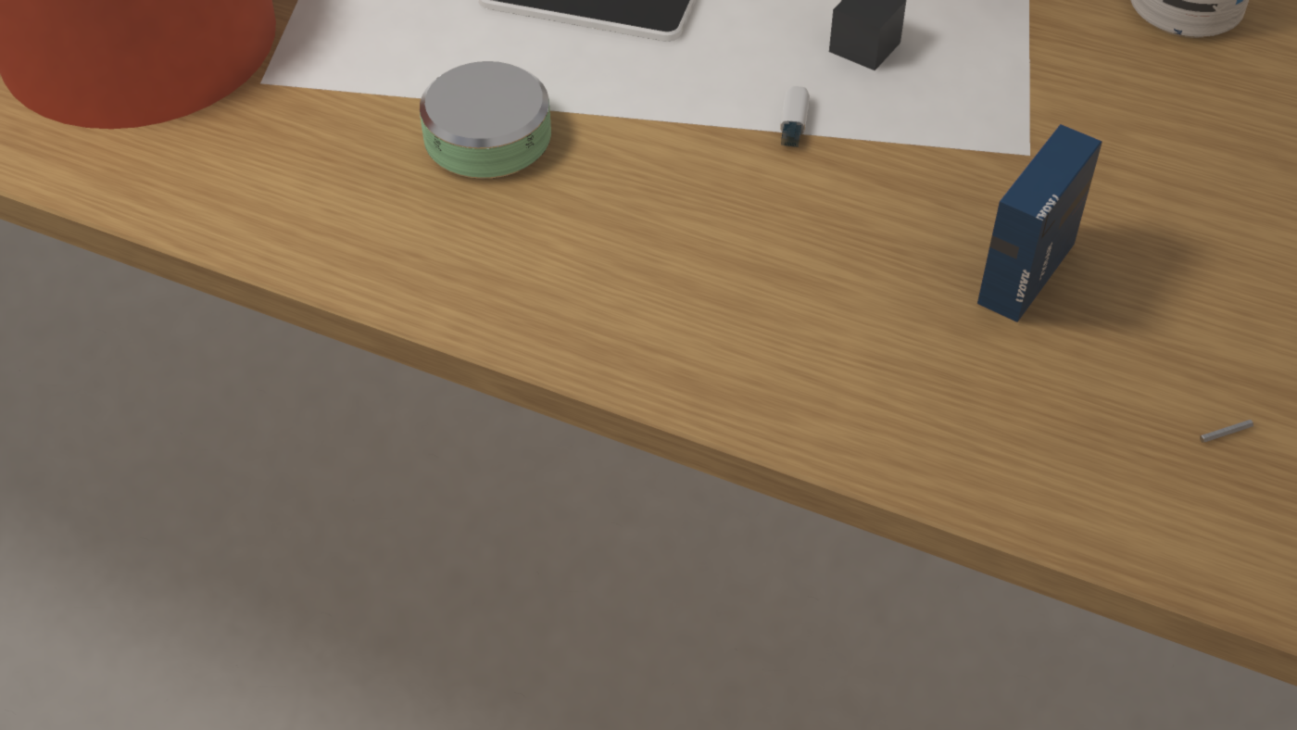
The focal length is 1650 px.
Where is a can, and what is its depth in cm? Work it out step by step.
Position in the image: (485, 119)
Opposite edges: (421, 124), (550, 115)
Span in pixels = √((550 − 421)² + (124 − 115)²) = 129 px
Actual span ≈ 8.3 cm
Depth = focal length × actual span ÷ span in pixels = 1650 × 8.3 ÷ 129 = 106.2 cm
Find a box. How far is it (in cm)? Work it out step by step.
Position in the image: (1038, 221)
Opposite edges: (1010, 319), (1063, 125)
Span in pixels = √((1063 − 1010)² + (319 − 125)²) = 201 px
Actual span ≈ 11.9 cm
Depth = focal length × actual span ÷ span in pixels = 1650 × 11.9 ÷ 201 = 97.7 cm
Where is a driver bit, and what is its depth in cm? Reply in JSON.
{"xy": [1227, 431], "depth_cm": 94.0}
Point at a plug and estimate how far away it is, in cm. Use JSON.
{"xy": [794, 115], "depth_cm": 110.3}
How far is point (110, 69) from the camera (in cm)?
107.7
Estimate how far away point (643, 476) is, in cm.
179.9
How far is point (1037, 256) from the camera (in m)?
0.96
